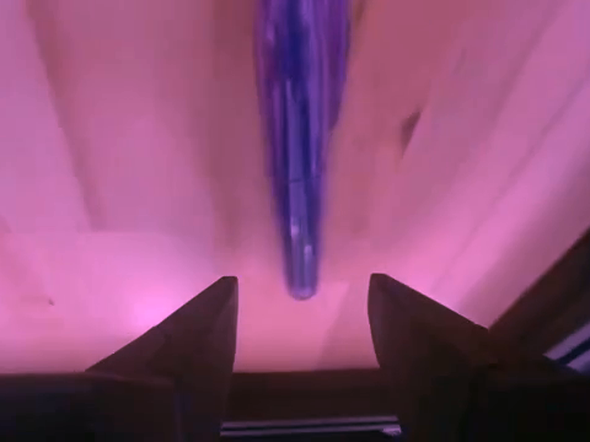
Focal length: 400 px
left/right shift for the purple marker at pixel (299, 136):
Left 0.4cm
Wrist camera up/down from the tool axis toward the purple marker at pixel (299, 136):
Up
